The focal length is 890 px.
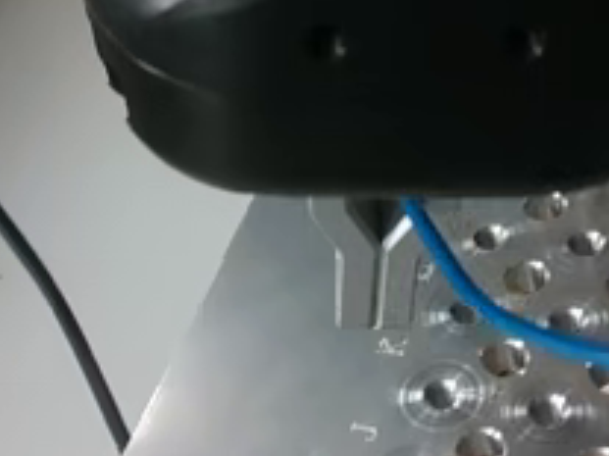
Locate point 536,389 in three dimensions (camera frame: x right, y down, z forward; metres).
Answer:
(0.043, 0.030, 0.165)

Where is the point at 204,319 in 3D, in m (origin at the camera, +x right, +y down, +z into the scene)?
(-0.023, 0.021, 0.204)

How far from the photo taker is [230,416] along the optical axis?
183mm

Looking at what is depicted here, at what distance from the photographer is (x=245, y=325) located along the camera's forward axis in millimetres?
198

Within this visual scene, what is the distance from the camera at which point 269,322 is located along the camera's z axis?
197 millimetres

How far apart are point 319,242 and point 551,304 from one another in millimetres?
57

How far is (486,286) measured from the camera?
0.608ft

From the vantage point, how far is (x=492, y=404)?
166 millimetres

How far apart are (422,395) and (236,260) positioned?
0.202ft

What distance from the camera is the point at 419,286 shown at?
0.624 ft

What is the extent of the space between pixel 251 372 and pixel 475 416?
0.162 ft

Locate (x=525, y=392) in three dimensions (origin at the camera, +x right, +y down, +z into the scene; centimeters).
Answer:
(4.1, 3.1, 16.6)

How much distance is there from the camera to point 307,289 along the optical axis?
20.0cm

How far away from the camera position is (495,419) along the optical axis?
164 millimetres

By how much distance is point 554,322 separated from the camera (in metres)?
0.174
